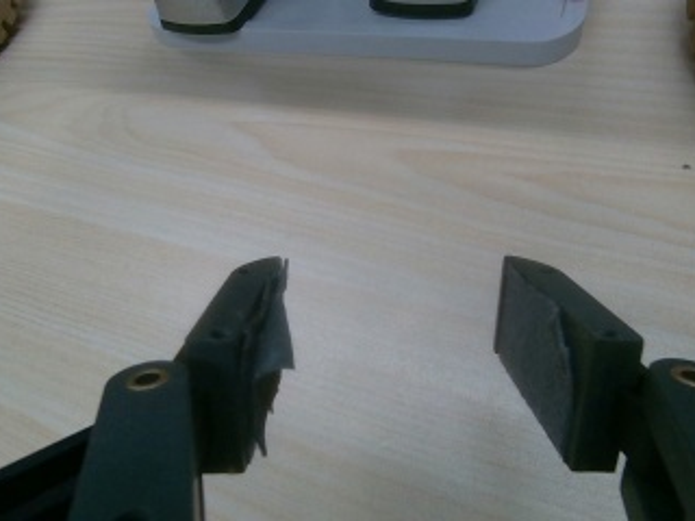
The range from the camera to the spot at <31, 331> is 19cm.
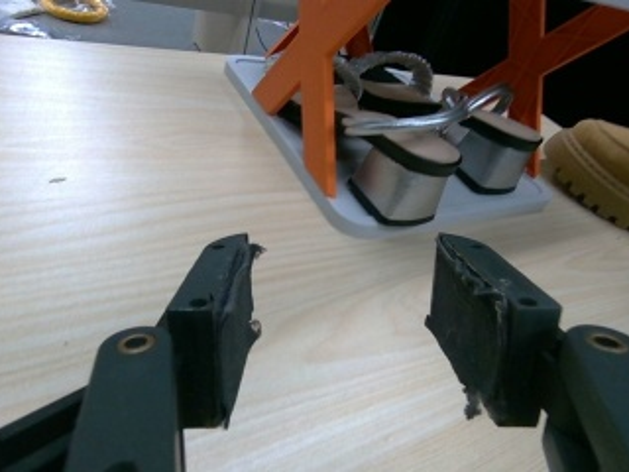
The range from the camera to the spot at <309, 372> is 20cm.
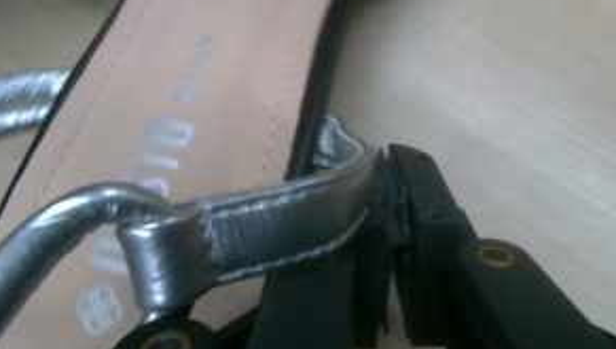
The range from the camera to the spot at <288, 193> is 7cm.
